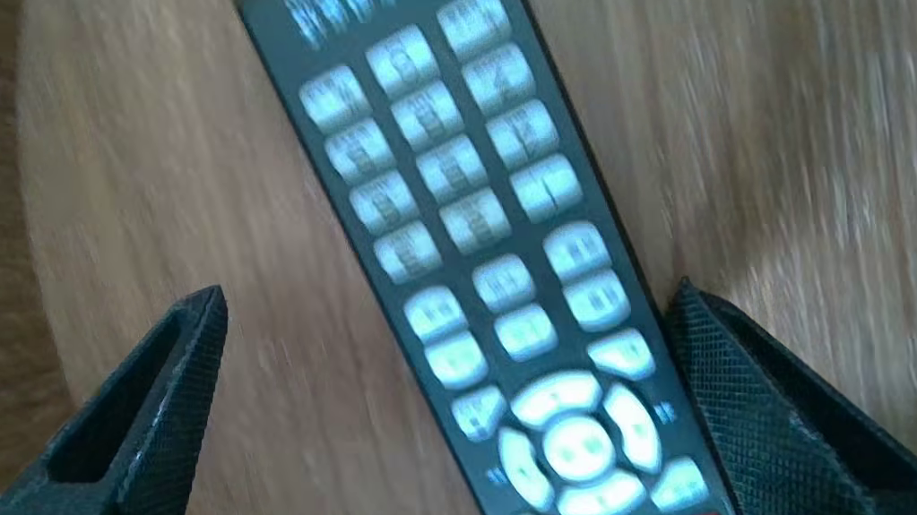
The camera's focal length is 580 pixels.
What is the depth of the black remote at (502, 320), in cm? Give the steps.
Real span ≈ 4.8 cm
Edge pixels: (410, 364), (633, 259)
Span in pixels = √((633 − 410)² + (364 − 259)²) = 246 px
Depth = focal length × real span / span in pixels = 580 × 4.8 / 246 = 11.3 cm
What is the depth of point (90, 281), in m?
0.15
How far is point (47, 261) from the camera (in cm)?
15.1
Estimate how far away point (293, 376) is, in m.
0.14
